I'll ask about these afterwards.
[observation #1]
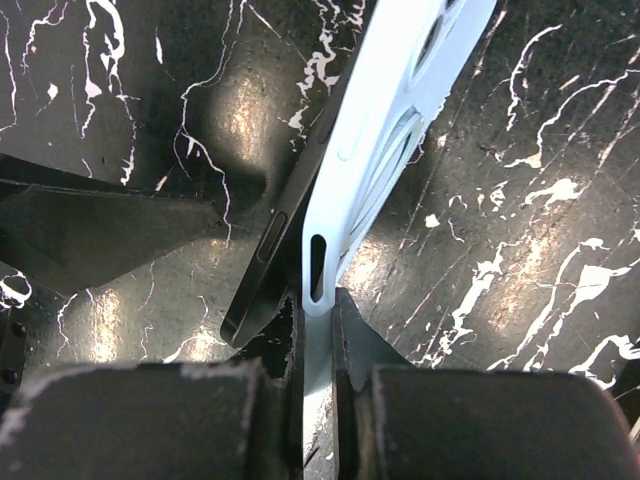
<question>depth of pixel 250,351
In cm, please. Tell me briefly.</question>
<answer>Somewhere near 8.7 centimetres.</answer>
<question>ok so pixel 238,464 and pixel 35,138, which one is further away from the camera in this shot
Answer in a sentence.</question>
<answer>Pixel 35,138, it's more distant.</answer>
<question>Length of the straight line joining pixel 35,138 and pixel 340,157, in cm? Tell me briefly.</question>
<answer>Best guess: 18.1 centimetres.</answer>
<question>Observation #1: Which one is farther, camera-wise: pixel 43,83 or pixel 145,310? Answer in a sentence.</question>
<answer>Pixel 145,310 sits farther back.</answer>
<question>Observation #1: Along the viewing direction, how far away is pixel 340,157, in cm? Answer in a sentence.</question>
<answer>Its depth is about 9.6 centimetres.</answer>
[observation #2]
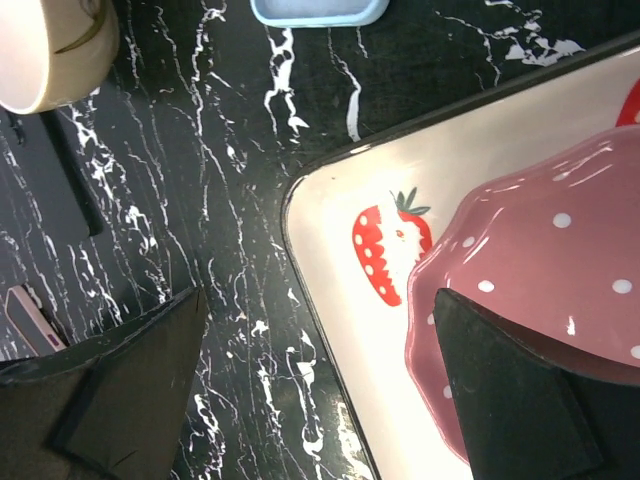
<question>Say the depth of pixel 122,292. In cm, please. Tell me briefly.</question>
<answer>Looks like 39.3 centimetres.</answer>
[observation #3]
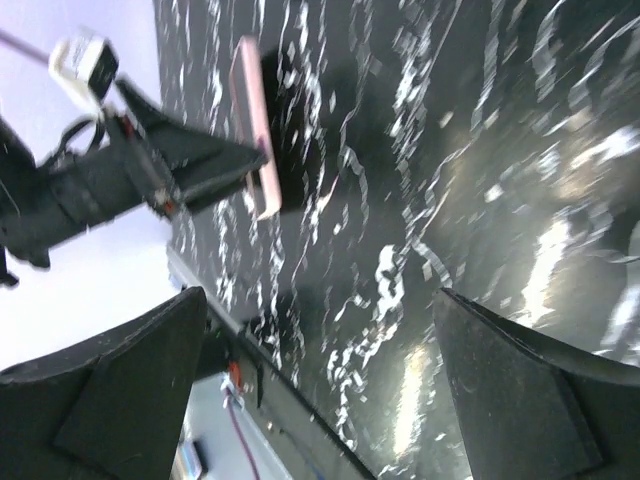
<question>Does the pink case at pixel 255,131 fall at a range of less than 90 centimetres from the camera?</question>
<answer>yes</answer>
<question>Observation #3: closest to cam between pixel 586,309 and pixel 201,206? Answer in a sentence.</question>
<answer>It's pixel 586,309.</answer>
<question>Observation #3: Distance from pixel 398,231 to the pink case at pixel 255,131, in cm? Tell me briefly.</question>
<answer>roughly 16.8 centimetres</answer>
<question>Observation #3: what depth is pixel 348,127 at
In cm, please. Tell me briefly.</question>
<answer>Roughly 27.9 centimetres.</answer>
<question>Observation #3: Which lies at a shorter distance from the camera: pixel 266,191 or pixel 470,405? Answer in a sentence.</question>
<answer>That would be pixel 470,405.</answer>
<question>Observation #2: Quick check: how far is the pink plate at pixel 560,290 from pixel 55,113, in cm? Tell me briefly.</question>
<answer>~41.5 centimetres</answer>
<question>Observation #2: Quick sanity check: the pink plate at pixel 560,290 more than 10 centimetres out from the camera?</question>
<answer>yes</answer>
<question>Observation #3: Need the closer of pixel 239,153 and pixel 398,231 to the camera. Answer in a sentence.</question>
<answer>That would be pixel 398,231.</answer>
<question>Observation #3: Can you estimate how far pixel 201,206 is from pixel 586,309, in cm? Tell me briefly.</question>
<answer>Around 32.7 centimetres, point to point.</answer>
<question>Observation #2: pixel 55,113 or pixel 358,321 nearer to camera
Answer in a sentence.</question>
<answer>Pixel 358,321 is closer.</answer>
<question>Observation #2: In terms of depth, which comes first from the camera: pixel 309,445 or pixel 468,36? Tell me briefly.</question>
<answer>pixel 468,36</answer>
